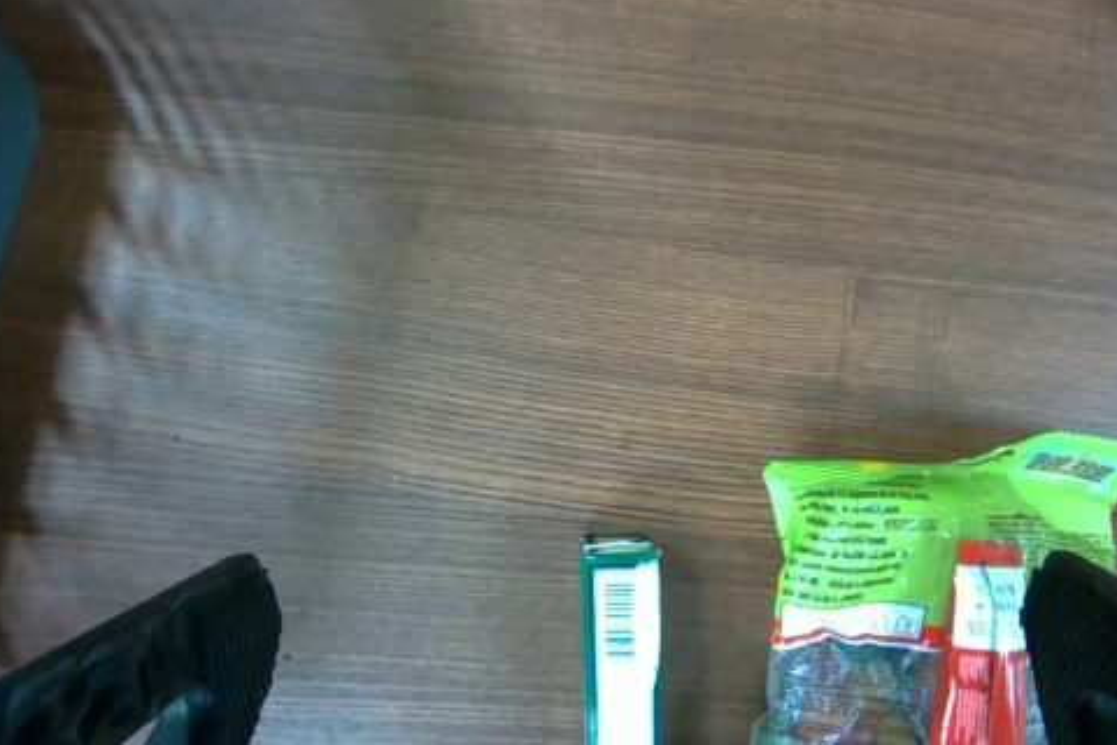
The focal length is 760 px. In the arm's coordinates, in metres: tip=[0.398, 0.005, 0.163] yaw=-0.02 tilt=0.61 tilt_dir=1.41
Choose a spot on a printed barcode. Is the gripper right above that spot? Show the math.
Printed barcode: at (620, 590)
Spot straight below the gripper: (605, 492)
Offset right in the picture ~ 0.005 m
Offset up in the picture ~ -0.028 m
Picture right, in the arm's axes = (cos(yaw), sin(yaw)) = (cos(-0.02), sin(-0.02)) = (1.000, -0.020)
Picture up, in the arm's axes = (-sin(yaw), cos(yaw)) = (0.020, 1.000)
Move = offset right * picture right + offset up * picture up = 0.005 * (1.000, -0.020) + (-0.028) * (0.020, 1.000) = (0.004, -0.028) m
Target = tip + move = (0.398, 0.005) + (0.004, -0.028) = (0.402, -0.023) m
Distance to move = sqrt(0.004**2 + (-0.028)**2) = 0.028 m
Lined up (within 0.02 m)? 0.028 >= 0.02, so no
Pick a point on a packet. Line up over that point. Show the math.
Packet: at (878, 520)
Spot straight below the gripper: (605, 492)
Offset right in the picture ~ 0.086 m
Offset up in the picture ~ -0.005 m
Picture right, in the arm's axes = (cos(yaw), sin(yaw)) = (cos(-0.02), sin(-0.02)) = (1.000, -0.020)
Picture up, in the arm's axes = (-sin(yaw), cos(yaw)) = (0.020, 1.000)
Move = offset right * picture right + offset up * picture up = 0.086 * (1.000, -0.020) + (-0.005) * (0.020, 1.000) = (0.086, -0.007) m
Target = tip + move = (0.398, 0.005) + (0.086, -0.007) = (0.484, -0.002) m
Distance to move = sqrt(0.086**2 + (-0.007)**2) = 0.086 m
Lined up before the move (within 0.02 m)? 0.086 >= 0.02, so no
